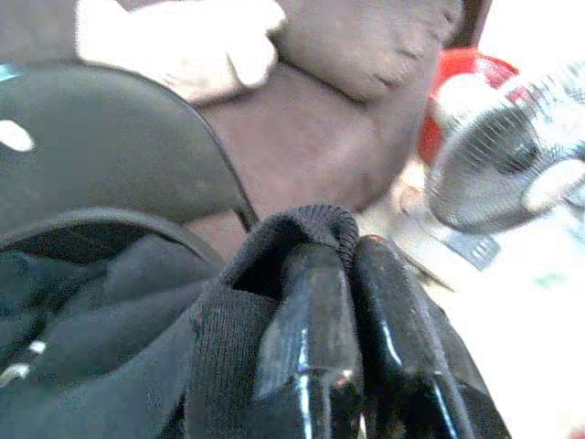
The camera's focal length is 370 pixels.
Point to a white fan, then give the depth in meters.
column 494, row 173, 0.609 metres
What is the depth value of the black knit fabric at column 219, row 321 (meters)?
0.077
